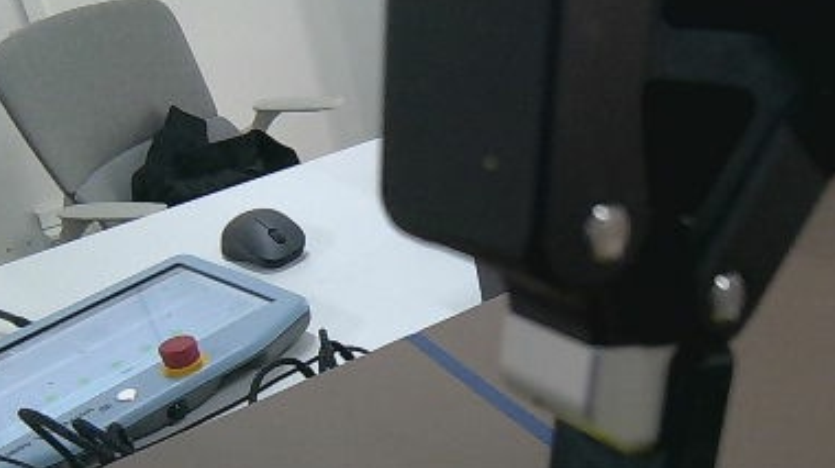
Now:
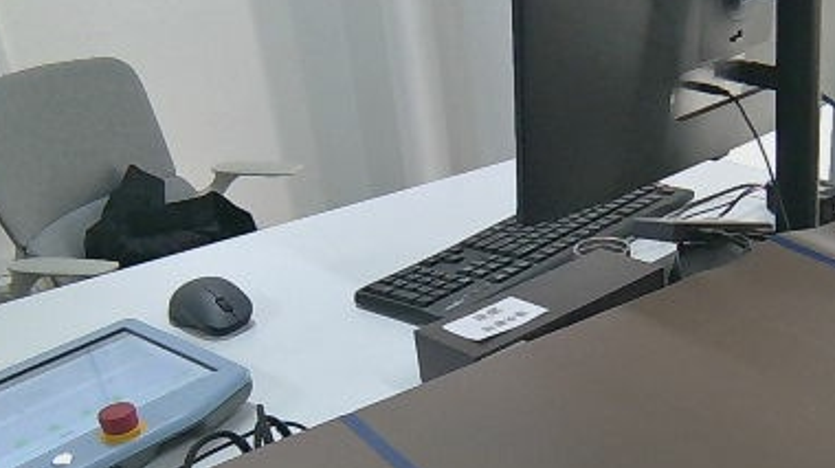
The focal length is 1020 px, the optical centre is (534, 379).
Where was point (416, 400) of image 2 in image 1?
[481, 317]
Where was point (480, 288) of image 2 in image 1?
hidden
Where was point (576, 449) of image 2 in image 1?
hidden
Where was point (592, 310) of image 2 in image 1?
hidden
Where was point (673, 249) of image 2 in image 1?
hidden
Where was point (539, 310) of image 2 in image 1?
hidden
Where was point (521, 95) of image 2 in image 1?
out of view
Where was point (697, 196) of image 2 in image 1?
hidden
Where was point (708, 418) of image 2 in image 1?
[792, 320]
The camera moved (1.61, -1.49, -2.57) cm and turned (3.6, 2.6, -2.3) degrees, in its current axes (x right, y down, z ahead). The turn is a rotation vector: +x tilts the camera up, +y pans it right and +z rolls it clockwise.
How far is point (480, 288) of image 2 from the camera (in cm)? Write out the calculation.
Match in image 1: hidden, so can't triangulate
Depth ≈ 103.4 cm
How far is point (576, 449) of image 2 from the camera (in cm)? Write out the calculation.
Match in image 1: hidden, so can't triangulate
Depth ≈ 60.2 cm
